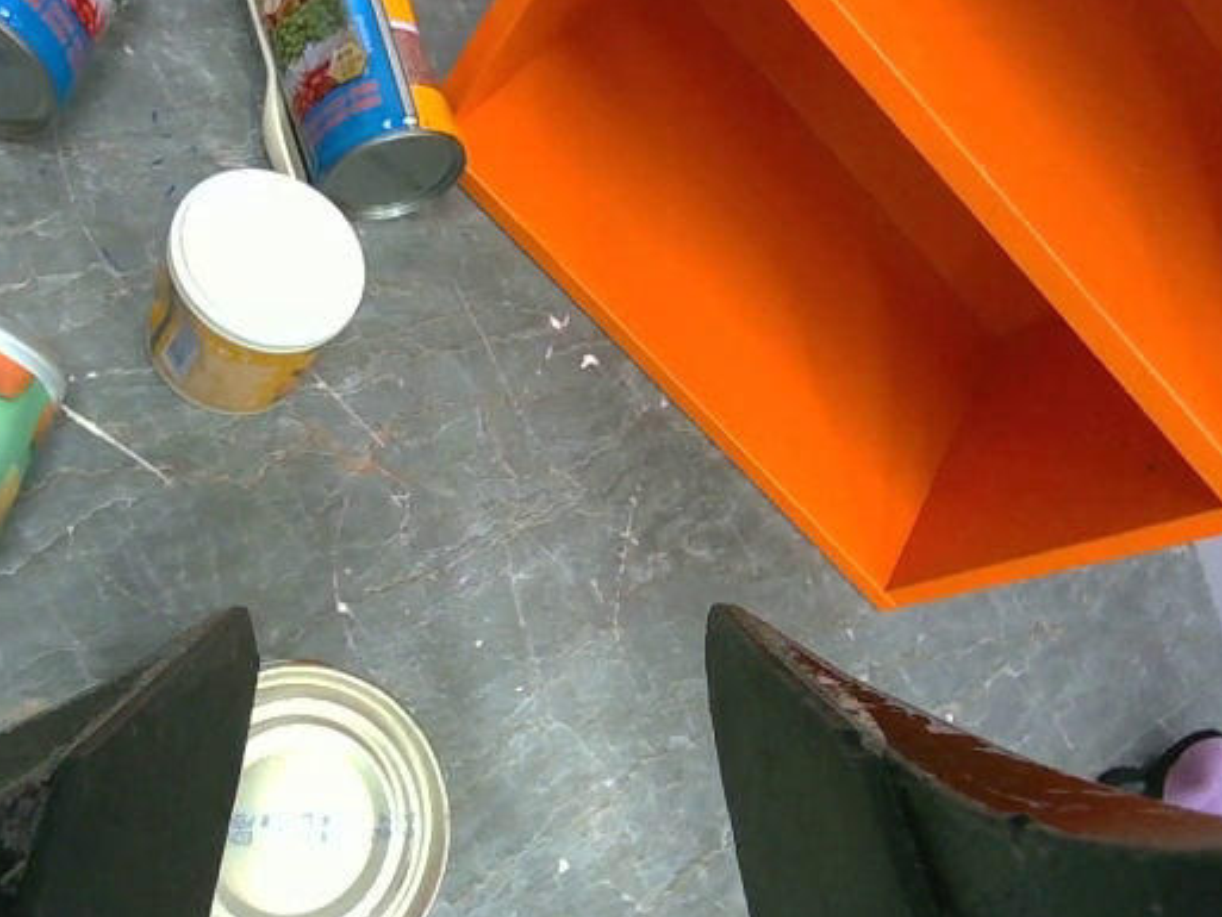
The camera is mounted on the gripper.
the yellow white-lidded can located at <263, 279> how wide
(Unit: metres) Tell me briefly.
Somewhere near 0.063 metres.

Is it the yellow white-lidded can located at <263, 279> or the tin located at <337, 853> that's farther from the camera? Answer in a sentence.
The yellow white-lidded can is more distant.

